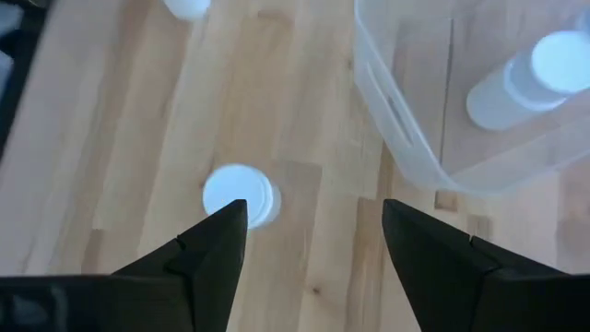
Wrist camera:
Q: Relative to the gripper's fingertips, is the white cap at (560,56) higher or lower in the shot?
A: Higher.
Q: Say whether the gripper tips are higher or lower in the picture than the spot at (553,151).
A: Lower.
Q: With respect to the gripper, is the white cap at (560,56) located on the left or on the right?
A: Right.
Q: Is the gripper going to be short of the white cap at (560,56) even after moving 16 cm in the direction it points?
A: No.
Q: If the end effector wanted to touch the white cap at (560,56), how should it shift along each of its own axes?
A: Right: 13.6 cm, up: 5.4 cm and forward: 7.9 cm.
